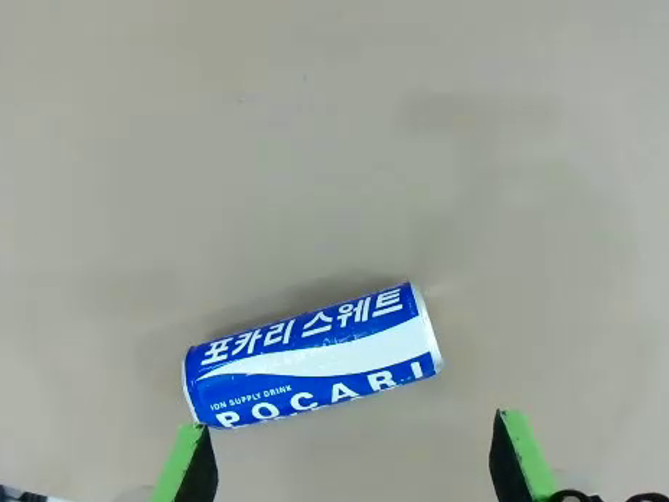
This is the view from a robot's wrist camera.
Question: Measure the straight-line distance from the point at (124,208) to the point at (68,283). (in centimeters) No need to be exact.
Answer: ~7 centimeters

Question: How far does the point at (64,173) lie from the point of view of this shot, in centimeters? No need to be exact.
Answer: It's about 30 centimeters away.

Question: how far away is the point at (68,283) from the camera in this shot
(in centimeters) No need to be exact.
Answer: Depth: 31 centimeters.

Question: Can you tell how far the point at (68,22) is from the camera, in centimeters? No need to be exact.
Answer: The point at (68,22) sits about 28 centimeters away.

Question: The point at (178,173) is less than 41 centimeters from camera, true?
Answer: yes

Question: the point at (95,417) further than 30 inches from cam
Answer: no

